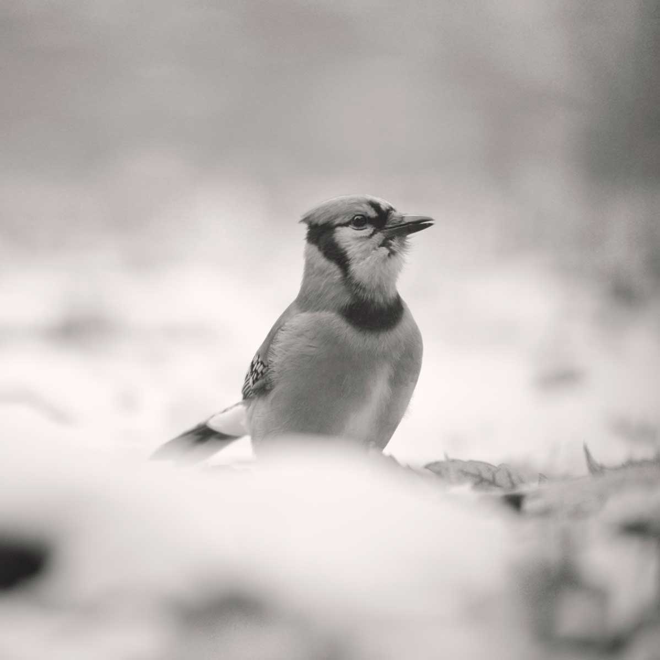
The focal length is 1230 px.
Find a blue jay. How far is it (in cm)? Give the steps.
Pixel: (330, 341)
Opposite edges: (257, 450), (403, 214)
Apparent size = √((403 - 257)² + (450 - 214)²) = 278 px
Physical size ≈ 12.8 cm
Depth = focal length × physical size / apparent size = 1230 × 12.8 / 278 = 56.6 cm
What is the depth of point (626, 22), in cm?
61.8
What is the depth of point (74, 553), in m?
0.367
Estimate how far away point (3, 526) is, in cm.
36.8
